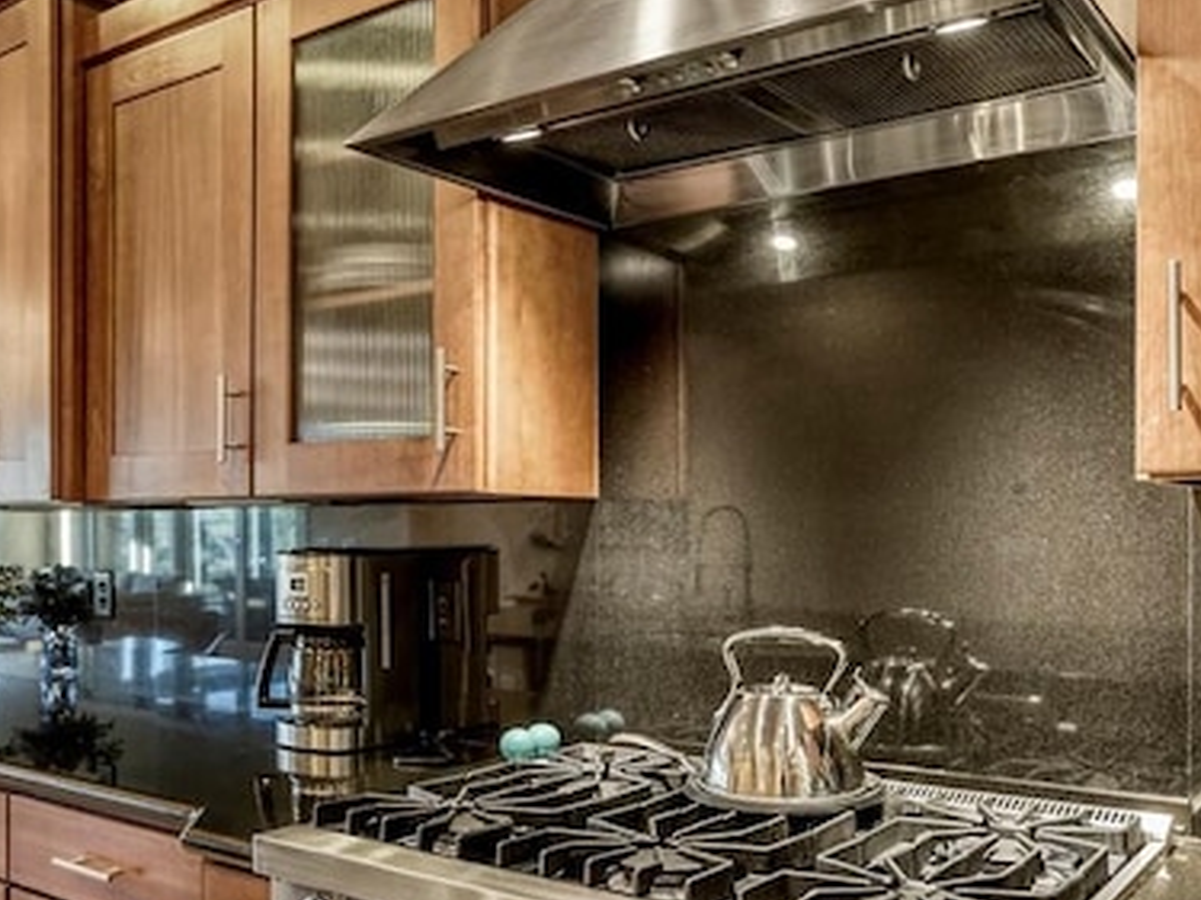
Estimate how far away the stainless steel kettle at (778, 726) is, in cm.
154.8
